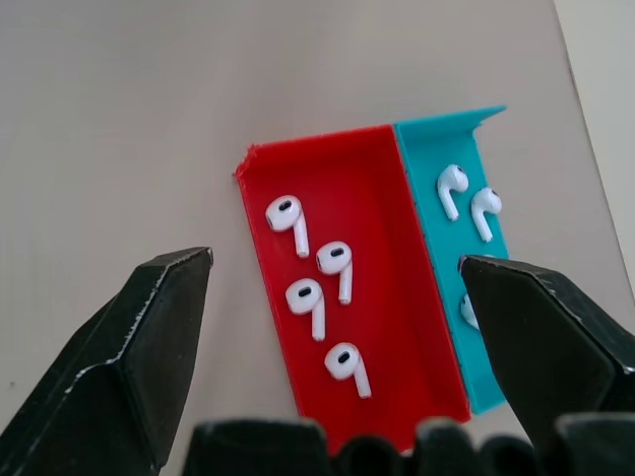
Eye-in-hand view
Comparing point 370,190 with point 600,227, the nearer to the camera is point 370,190.
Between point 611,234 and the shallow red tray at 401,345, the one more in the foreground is the shallow red tray at 401,345.
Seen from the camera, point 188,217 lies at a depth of 19 cm.
